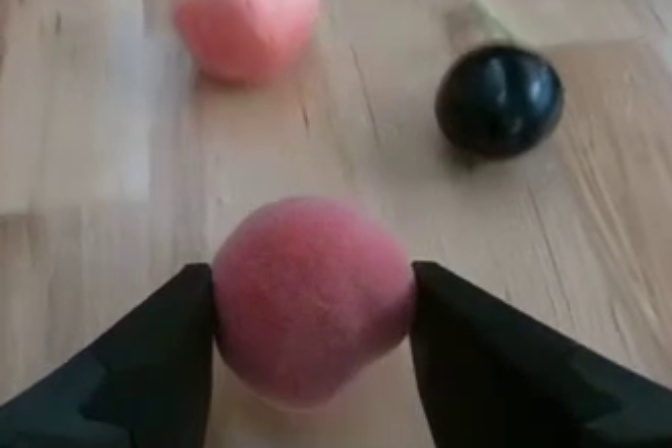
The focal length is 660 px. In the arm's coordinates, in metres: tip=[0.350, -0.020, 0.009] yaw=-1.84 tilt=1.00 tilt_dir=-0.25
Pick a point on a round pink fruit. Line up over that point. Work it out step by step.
Round pink fruit: pixel (310, 296)
Going straight down, the gripper lands at: (320, 290)
Offset right in the picture ≈ -0.003 m
Offset up in the picture ≈ -0.006 m
Picture right, in the arm's axes = (cos(yaw), sin(yaw)) = (cos(-1.84), sin(-1.84)) = (-0.266, -0.964)
Picture up, in the arm's axes = (-sin(yaw), cos(yaw)) = (0.964, -0.266)
Move = offset right × picture right + offset up × picture up = -0.003 × (-0.266, -0.964) + (-0.006) × (0.964, -0.266) = (-0.005, 0.004) m
New position = tip + move = (0.350, -0.020) + (-0.005, 0.004) = (0.345, -0.016) m
Length of the move = √((-0.005)² + 0.004²) = 0.006 m
Lined up already (within 0.02 m)? 0.006 < 0.02, so yes
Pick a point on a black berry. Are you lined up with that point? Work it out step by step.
Black berry: pixel (499, 98)
Going straight down, the gripper lands at: (320, 290)
Offset right in the picture ≈ 0.037 m
Offset up in the picture ≈ 0.041 m
Picture right, in the arm's axes = (cos(yaw), sin(yaw)) = (cos(-1.84), sin(-1.84)) = (-0.266, -0.964)
Picture up, in the arm's axes = (-sin(yaw), cos(yaw)) = (0.964, -0.266)
Move = offset right × picture right + offset up × picture up = 0.037 × (-0.266, -0.964) + 0.041 × (0.964, -0.266) = (0.030, -0.047) m
New position = tip + move = (0.350, -0.020) + (0.030, -0.047) = (0.380, -0.067) m
Length of the move = √(0.030² + (-0.047)²) = 0.056 m
Lined up (within 0.02 m)? 0.056 ≥ 0.02, so no
